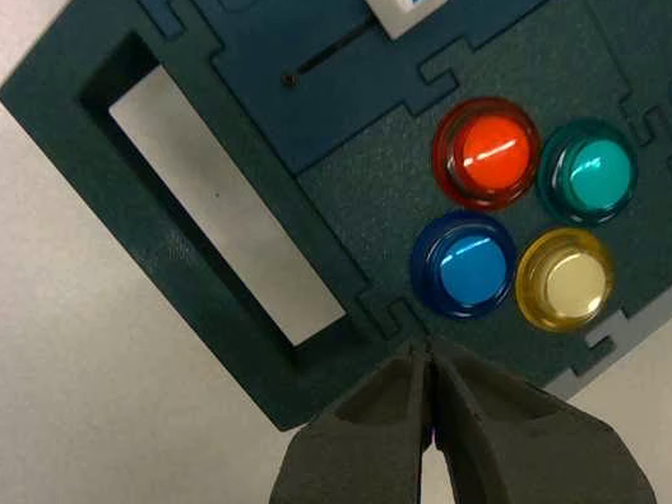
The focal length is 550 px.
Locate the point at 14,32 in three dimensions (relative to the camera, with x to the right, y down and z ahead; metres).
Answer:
(-0.120, -0.082, 0.220)

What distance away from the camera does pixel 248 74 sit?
13.9 cm

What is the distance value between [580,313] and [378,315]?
0.057 m

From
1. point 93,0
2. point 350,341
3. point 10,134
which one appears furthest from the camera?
point 10,134

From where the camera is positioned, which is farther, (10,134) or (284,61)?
(10,134)

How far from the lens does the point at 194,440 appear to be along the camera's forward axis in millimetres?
252

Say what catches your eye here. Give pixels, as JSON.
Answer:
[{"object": "dark teal handle", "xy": [198, 226]}]

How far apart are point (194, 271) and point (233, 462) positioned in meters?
0.139

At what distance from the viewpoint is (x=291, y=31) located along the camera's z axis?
0.137 m

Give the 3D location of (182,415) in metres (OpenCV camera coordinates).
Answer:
(-0.067, 0.072, 0.250)

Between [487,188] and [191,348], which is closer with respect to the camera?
[487,188]

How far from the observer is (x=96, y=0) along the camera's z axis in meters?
0.136

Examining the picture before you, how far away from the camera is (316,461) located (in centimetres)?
7.7

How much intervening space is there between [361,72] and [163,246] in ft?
0.225

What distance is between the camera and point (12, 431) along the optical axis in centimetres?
24.3

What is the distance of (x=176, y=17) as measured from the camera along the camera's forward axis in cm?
13.6

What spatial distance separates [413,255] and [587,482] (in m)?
0.087

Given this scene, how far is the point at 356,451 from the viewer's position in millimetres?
79
